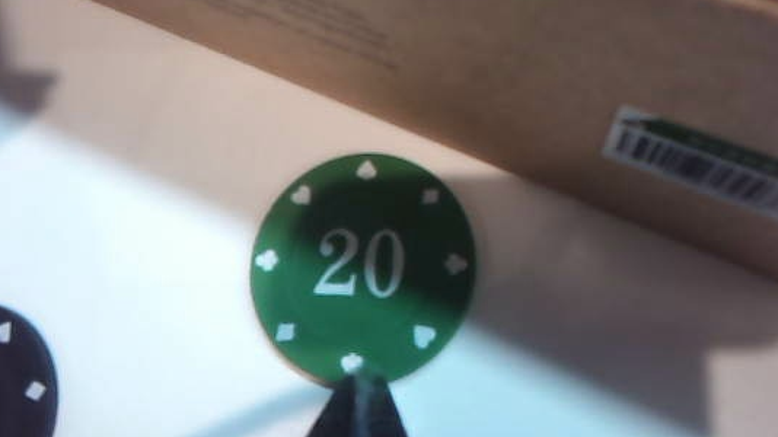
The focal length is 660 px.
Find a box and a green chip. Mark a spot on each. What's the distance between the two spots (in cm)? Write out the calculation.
Box: at (542, 50), depth ≈ 7.1 cm
Green chip: at (364, 258), depth ≈ 11.2 cm
Difference across the image ≈ 3.8 cm
Depth difference = 11.2 - 7.1 = 4.1 cm
Straight-line distance = √(difference across the image² + depth difference²) = √(3.8² + 4.1²) = 5.6 cm
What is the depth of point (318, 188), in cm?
11.7
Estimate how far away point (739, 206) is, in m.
0.09
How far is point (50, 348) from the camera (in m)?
0.11
